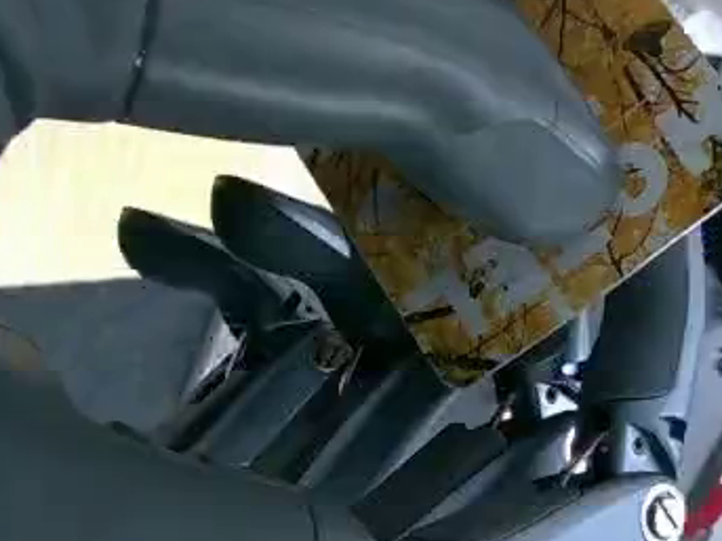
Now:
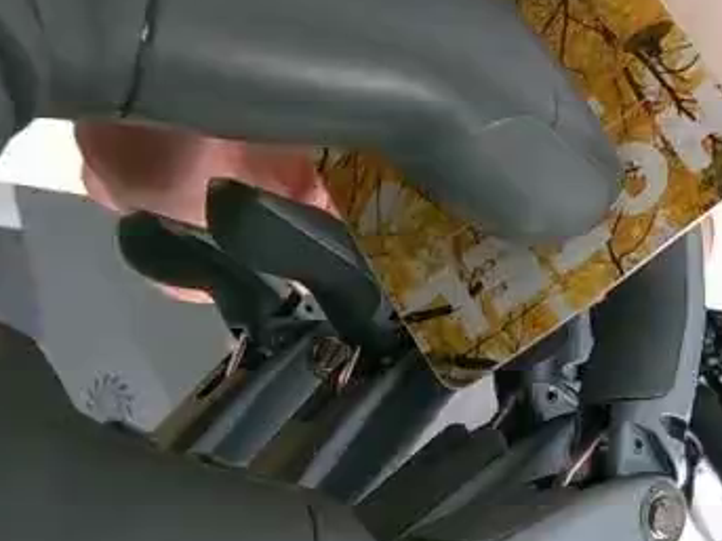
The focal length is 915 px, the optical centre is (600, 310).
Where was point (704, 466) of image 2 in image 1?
out of view
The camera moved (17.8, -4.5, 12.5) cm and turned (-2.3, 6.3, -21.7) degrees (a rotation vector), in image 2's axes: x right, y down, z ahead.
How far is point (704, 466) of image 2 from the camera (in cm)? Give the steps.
Match in image 1: out of view, so can't triangulate
Estimated depth ≈ 186.3 cm
